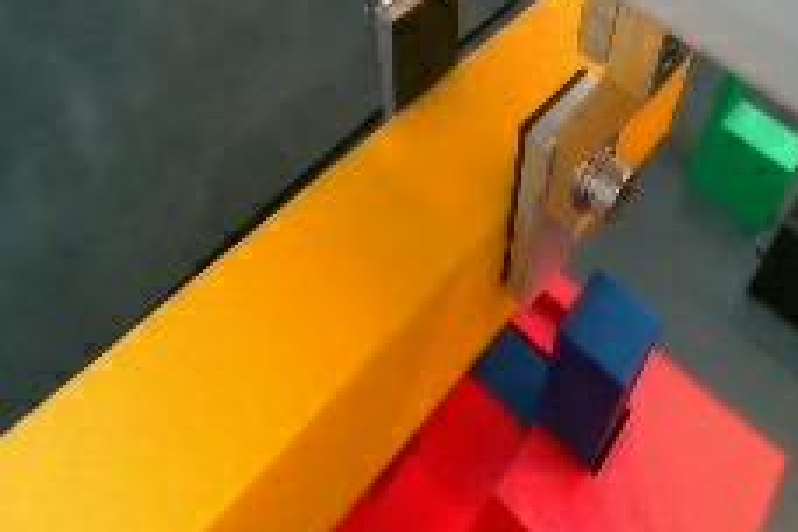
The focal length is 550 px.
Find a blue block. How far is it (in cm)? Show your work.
Location: (603, 341)
Edges: (553, 353), (631, 384)
Size in pixels = √((631 − 553)² + (384 − 353)²) = 84 px
Real size ≈ 3.1 cm
Depth = focal length × real size ÷ size in pixels = 550 × 3.1 ÷ 84 = 20.3 cm
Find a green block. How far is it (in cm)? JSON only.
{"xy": [743, 162], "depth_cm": 36.8}
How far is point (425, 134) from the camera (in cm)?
13.4
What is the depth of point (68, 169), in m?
0.309
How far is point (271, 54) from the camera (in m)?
0.375
